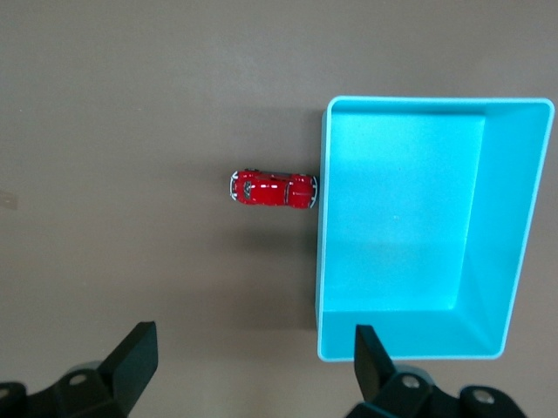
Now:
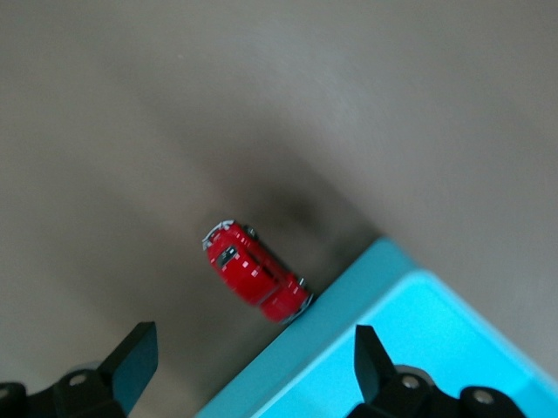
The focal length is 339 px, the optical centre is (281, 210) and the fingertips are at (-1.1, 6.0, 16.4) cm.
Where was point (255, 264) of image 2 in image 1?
[266, 181]
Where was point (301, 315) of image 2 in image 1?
[318, 192]
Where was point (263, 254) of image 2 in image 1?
[267, 174]
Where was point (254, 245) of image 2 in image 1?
[258, 173]
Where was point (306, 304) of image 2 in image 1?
[314, 183]
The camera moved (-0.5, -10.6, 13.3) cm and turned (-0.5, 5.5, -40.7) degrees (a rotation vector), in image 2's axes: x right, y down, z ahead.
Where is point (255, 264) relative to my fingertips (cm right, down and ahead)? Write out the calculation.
Match in image 1: (266, 181)
Lens distortion: small
Without the rotation = (266, 181) rotated by (0.5, -5.5, 40.7) degrees = (260, 164)
Shift in y = 164 - 264 = -100 px
Pixels from centre = 164 - 210 = -46 px
Depth = (focal length * move down - pixels from centre * move ahead) / shift = (339 * (-10.6) - (-46) * 13.3) / (-100) = (-3593.4 - (-611.8)) / (-100) = -2981.6 / (-100) = 29.8 cm
Right of the camera = (x - centre x) * depth / focal length = (255 - 281) * 29.8 / 339 = -2.3 cm
Down from the camera = (y - centre y) * depth / focal length = (264 - 210) * 29.8 / 339 = 4.7 cm
Offset = (right, down, depth) - fingertips = (-2.3, 4.7, 29.8) - (-1.1, 6.0, 16.4) = (-1.2, -1.3, 13.4) cm
Between the fingers? no
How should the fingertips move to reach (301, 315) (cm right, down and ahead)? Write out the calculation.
Match in image 1: (318, 192)
Lens distortion: small
Without the rotation = (318, 192) rotated by (0.5, -5.5, 40.7) degrees = (292, 207)
Shift in y = 207 - 315 = -108 px
Pixels from centre = 207 - 210 = -3 px
Depth = (focal length * move down - pixels from centre * move ahead) / shift = (339 * (-10.6) - (-3) * 13.3) / (-108) = (-3593.4 - (-39.9)) / (-108) = -3553.5 / (-108) = 32.9 cm
Right of the camera = (x - centre x) * depth / focal length = (301 - 281) * 32.9 / 339 = 1.9 cm
Down from the camera = (y - centre y) * depth / focal length = (315 - 210) * 32.9 / 339 = 10.2 cm
Offset = (right, down, depth) - fingertips = (1.9, 10.2, 32.9) - (-1.1, 6.0, 16.4) = (3.0, 4.2, 16.5) cm
Between the fingers? no
